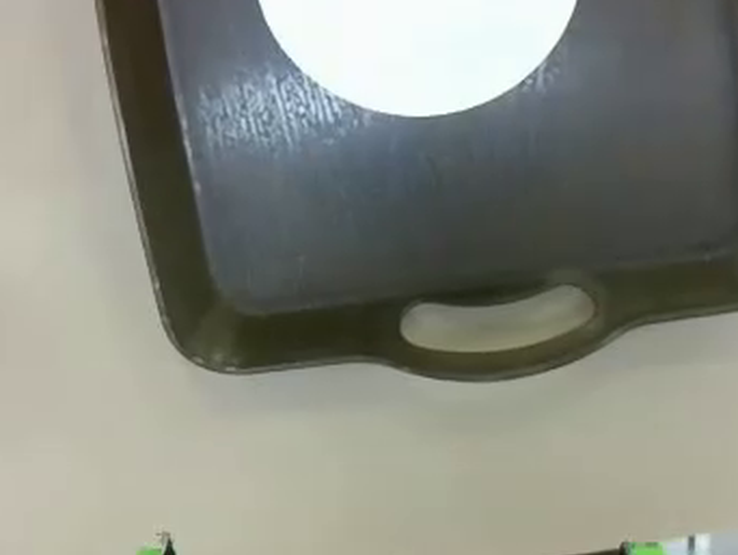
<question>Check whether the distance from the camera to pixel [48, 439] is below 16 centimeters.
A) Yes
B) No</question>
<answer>B)</answer>
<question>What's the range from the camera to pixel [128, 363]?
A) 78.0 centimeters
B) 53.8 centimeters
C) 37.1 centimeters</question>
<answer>C)</answer>
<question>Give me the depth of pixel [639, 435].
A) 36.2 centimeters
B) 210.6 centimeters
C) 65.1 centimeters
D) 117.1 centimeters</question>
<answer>A)</answer>
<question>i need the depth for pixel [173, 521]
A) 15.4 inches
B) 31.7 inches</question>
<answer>A)</answer>
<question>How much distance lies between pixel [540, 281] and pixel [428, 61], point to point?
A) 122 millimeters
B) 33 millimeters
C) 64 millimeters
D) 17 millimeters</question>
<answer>A)</answer>
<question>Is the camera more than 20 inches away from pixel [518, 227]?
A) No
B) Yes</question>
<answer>A)</answer>
